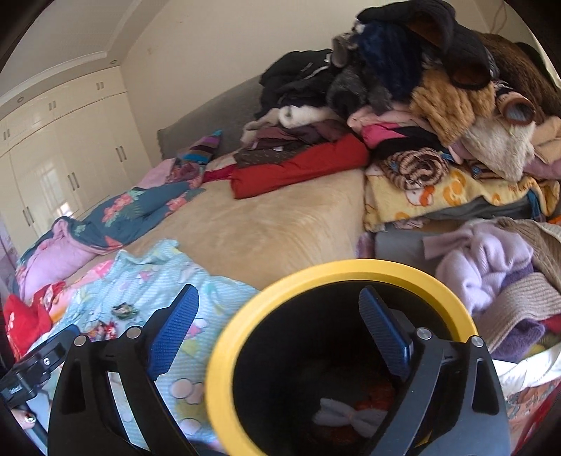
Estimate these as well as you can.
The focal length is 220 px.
| camera-to-spot at pixel (x=312, y=78) distance | 68.7 centimetres. |
| foreground pick, the spot at pixel (x=255, y=82) vs the spot at pixel (x=188, y=405) | The spot at pixel (x=188, y=405). |
| more remote of the spot at pixel (x=409, y=186) and the spot at pixel (x=225, y=97) | The spot at pixel (x=225, y=97). |
